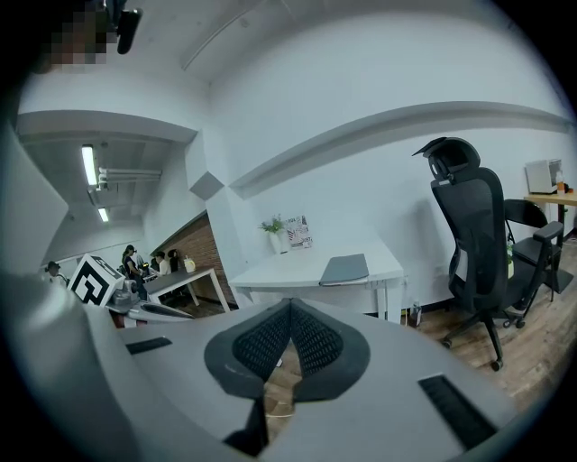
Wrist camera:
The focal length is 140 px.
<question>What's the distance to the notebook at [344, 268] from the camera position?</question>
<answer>47.1 centimetres</answer>
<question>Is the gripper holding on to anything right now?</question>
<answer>No, there is nothing held between its fingers.</answer>
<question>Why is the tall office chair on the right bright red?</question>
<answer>The tall office chair on the right is actually black, not red.</answer>
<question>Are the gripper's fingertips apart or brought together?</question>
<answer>Together; the gripper looks closed.</answer>
